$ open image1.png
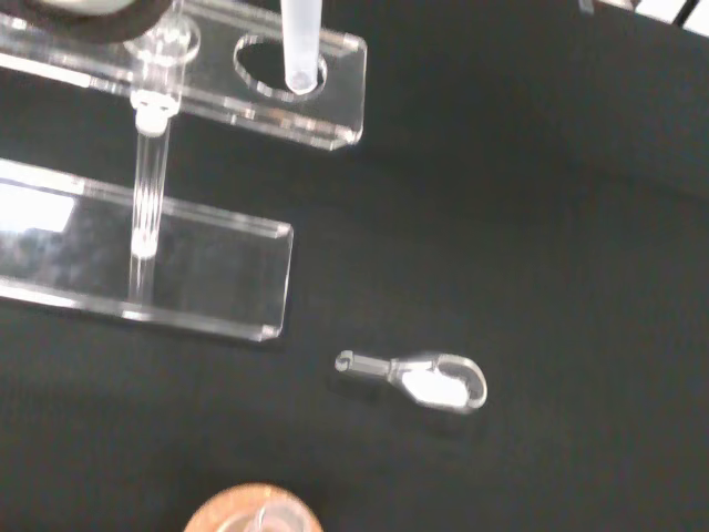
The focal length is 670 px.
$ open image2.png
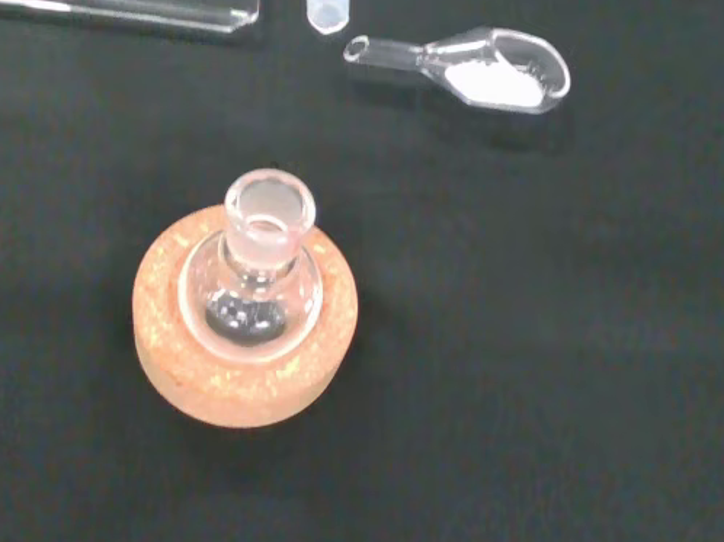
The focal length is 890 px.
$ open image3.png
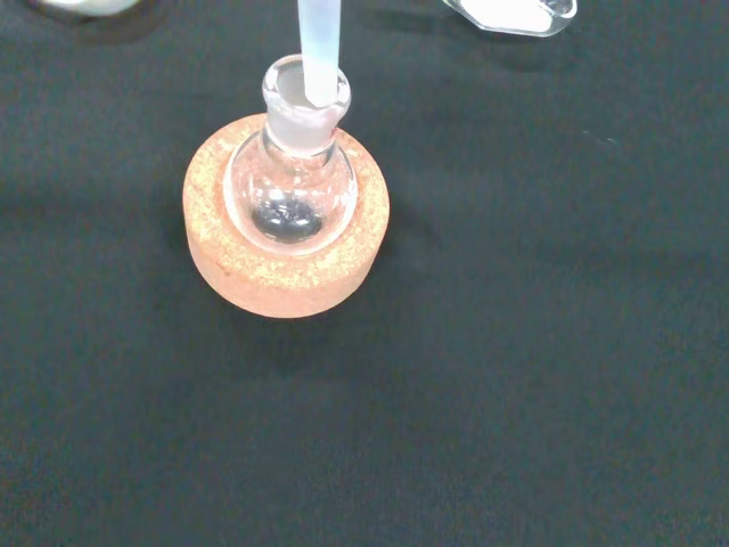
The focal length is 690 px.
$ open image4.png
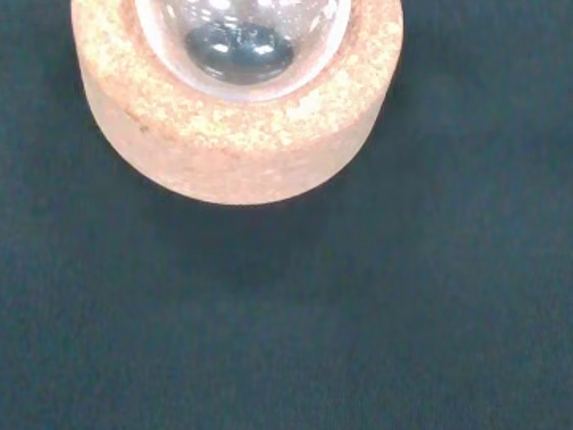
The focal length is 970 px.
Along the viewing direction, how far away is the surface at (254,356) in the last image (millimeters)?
About 228 mm.
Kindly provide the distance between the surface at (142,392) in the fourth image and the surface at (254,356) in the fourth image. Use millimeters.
About 27 mm.
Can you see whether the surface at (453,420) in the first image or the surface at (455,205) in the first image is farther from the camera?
The surface at (455,205) in the first image.
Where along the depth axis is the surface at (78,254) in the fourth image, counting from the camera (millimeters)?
About 233 mm.
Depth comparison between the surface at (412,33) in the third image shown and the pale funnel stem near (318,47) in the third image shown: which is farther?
The surface at (412,33) in the third image shown.
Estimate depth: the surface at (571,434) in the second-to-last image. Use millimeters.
About 277 mm.
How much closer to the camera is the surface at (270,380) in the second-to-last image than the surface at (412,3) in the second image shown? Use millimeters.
168 mm.
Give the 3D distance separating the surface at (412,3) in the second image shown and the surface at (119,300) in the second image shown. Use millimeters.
About 206 mm.
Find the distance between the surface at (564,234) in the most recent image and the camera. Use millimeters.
About 249 mm.
